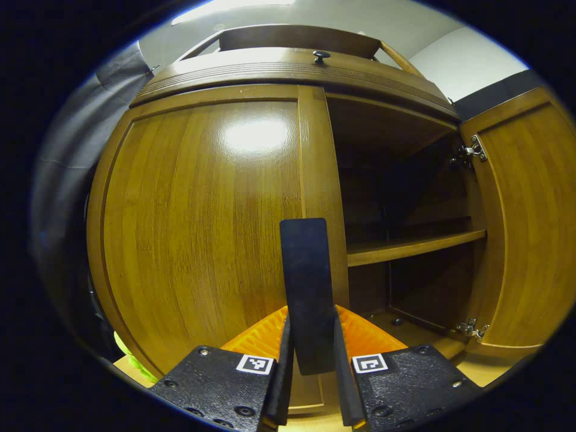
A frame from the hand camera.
| distance camera to the spot at column 388, row 130 | 0.275 m |
| distance camera to the spot at column 181, row 341 | 0.121 m |
| distance camera to the spot at column 446, row 270 | 0.284 m |
| distance camera to the spot at column 318, row 195 | 0.156 m |
| distance camera to the spot at column 369, row 338 | 0.080 m |
| distance camera to the spot at column 224, row 322 | 0.131 m |
| the spot at column 205, row 165 depth | 0.151 m |
